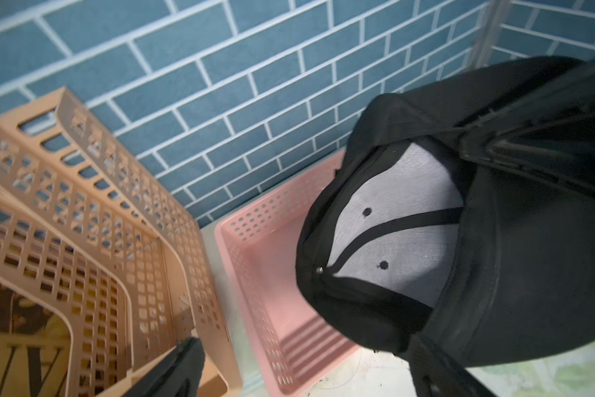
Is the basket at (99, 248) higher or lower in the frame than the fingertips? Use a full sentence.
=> In the frame, the basket at (99, 248) appears higher than the fingertips.
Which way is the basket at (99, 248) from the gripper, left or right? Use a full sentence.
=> Compared with the jaws, the basket at (99, 248) is off to the left.
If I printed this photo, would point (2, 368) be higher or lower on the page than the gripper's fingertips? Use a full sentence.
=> Point (2, 368) is lower in the photo.
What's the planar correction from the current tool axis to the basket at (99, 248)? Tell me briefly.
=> Shift 27.8 cm to the left and 8.7 cm down.
